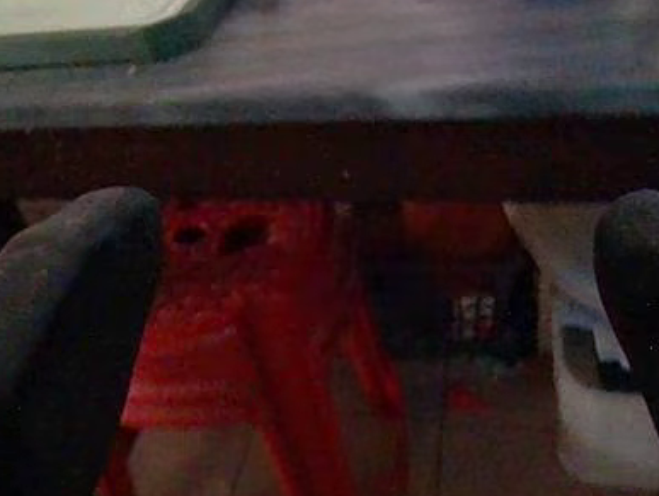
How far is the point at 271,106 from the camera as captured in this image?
340 millimetres

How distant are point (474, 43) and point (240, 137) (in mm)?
131

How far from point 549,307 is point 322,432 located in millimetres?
330

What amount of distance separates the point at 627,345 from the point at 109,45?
13.94 inches

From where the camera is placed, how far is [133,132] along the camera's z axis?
371mm

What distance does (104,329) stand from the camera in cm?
7.9

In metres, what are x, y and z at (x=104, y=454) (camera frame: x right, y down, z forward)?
(-0.026, 0.024, 0.082)

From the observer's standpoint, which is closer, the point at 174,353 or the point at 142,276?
the point at 142,276

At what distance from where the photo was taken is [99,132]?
376mm

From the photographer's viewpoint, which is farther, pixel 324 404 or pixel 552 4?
pixel 324 404

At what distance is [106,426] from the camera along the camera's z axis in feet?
0.269

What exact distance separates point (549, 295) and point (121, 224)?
0.786 meters

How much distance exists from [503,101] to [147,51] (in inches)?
7.70

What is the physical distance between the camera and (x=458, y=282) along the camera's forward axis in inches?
38.79

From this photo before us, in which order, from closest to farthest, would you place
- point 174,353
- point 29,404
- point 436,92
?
point 29,404 → point 436,92 → point 174,353

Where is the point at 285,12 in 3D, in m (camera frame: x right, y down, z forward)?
(-0.027, -0.143, 0.410)

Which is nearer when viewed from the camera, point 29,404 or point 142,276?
point 29,404

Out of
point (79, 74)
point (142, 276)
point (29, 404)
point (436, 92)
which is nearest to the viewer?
point (29, 404)

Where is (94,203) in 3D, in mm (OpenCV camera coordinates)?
(-30, -6, 87)

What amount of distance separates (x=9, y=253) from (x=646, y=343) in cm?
7.6

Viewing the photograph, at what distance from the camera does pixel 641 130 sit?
0.311 m

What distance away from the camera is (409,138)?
1.108 ft

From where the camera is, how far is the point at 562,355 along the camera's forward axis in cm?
79.9
